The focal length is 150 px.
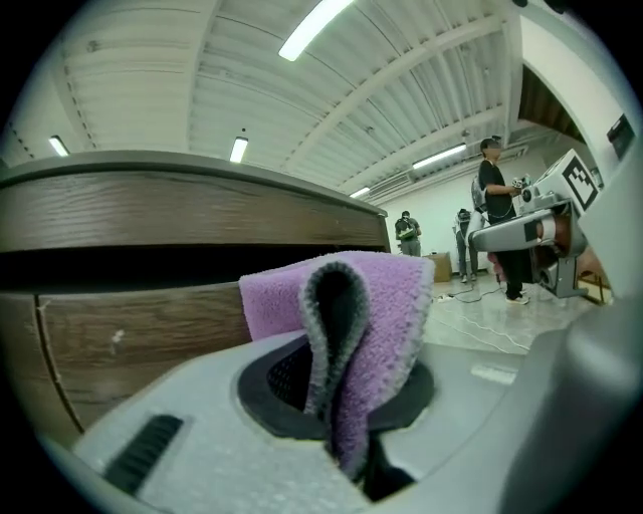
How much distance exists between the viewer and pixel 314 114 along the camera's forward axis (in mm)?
1824

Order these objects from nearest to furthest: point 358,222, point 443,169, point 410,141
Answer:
point 358,222 < point 410,141 < point 443,169

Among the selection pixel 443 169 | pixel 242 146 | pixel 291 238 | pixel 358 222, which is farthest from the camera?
pixel 443 169

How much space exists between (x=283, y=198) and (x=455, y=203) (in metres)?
4.725

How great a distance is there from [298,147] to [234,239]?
309.7 cm

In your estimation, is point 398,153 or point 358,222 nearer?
point 358,222

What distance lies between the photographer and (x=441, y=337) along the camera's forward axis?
93.7cm

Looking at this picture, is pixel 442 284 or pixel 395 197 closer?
pixel 442 284

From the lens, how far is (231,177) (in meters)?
0.095

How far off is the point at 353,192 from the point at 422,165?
6.709 ft

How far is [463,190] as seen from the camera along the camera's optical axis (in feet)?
9.784

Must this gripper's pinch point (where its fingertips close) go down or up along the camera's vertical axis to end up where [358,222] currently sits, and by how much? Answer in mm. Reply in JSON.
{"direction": "up", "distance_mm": 92}

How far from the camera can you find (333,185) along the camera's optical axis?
4.059 metres

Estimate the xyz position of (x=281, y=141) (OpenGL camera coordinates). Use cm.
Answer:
(-78.3, 194.9, -226.1)

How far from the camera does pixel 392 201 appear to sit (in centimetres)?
449.6

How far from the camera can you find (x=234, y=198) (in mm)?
97

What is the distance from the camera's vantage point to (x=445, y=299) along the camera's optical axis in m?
1.695

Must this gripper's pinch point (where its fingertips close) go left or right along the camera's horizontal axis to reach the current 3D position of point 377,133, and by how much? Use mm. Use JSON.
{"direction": "right", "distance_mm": 902}

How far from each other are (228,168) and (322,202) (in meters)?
0.091

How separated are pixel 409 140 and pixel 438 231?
244.4 centimetres

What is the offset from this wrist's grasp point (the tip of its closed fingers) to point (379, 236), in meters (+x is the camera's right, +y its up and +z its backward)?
(0.073, 0.078, -0.118)

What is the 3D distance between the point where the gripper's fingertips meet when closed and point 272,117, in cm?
274.6

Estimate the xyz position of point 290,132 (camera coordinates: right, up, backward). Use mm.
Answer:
(-591, 1992, -2100)

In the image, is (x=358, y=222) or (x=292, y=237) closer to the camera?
(x=292, y=237)

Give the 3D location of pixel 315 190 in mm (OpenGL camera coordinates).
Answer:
(-11, 62, -145)

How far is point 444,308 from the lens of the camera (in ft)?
4.772

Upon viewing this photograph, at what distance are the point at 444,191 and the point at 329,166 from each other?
10.300ft
